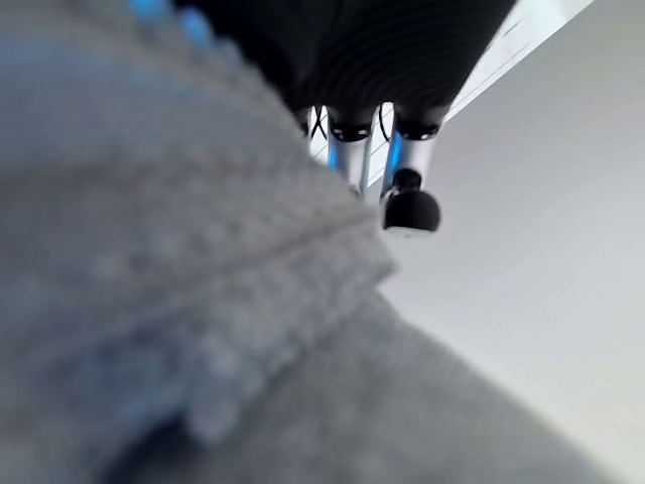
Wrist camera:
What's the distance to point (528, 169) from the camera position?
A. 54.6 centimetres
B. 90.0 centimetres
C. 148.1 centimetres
A.
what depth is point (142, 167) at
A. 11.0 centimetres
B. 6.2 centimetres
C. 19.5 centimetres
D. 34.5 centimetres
B.
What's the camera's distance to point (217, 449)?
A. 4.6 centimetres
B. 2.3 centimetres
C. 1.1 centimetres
A.
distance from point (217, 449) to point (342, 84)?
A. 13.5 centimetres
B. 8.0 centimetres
B.
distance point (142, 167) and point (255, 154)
2.2 centimetres.
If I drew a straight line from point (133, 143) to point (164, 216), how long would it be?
1.5 centimetres.
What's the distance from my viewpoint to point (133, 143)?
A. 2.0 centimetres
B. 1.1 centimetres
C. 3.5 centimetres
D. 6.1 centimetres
D.
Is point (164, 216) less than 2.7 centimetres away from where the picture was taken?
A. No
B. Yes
A.
